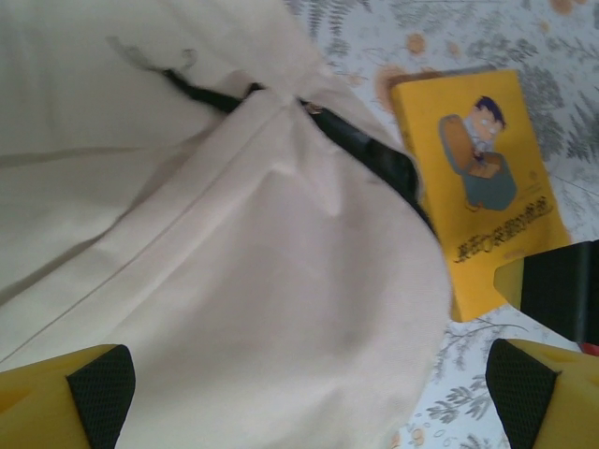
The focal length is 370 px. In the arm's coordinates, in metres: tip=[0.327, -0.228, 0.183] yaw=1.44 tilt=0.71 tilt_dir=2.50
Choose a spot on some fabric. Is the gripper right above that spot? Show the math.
Fabric: at (234, 281)
Spot straight below the gripper: (227, 318)
Offset right in the image ≈ 0.004 m
Offset up in the image ≈ 0.021 m
Image right, in the arm's axes = (cos(yaw), sin(yaw)) = (cos(1.44), sin(1.44)) = (0.130, 0.991)
Image up, in the arm's axes = (-sin(yaw), cos(yaw)) = (-0.991, 0.130)
Move = offset right × image right + offset up × image up = 0.004 × (0.130, 0.991) + 0.021 × (-0.991, 0.130) = (-0.020, 0.007) m
Target = tip + move = (0.327, -0.228) + (-0.020, 0.007) = (0.307, -0.221) m
Length of the move = √((-0.020)² + 0.007²) = 0.021 m
Lined up (within 0.02 m)? 0.021 ≥ 0.02, so no
